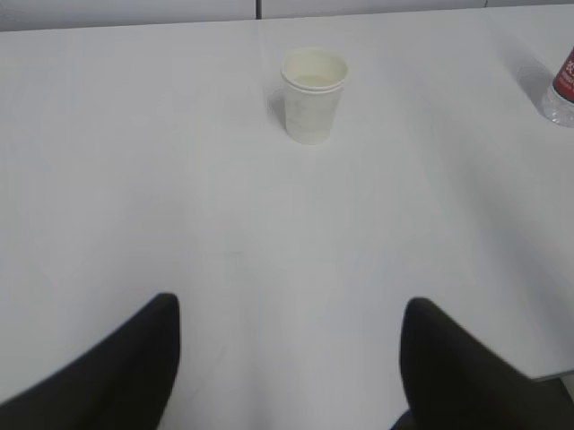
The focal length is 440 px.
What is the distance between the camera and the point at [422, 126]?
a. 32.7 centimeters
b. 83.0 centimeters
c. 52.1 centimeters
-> c. 52.1 centimeters
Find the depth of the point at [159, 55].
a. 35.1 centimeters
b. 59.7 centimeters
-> b. 59.7 centimeters
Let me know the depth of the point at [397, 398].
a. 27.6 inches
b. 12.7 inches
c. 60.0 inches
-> b. 12.7 inches
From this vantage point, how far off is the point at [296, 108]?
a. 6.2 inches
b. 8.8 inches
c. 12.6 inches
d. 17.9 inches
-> d. 17.9 inches
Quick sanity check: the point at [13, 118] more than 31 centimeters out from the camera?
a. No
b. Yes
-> b. Yes
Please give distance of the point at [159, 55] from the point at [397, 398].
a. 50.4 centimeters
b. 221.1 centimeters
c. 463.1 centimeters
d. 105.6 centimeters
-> a. 50.4 centimeters
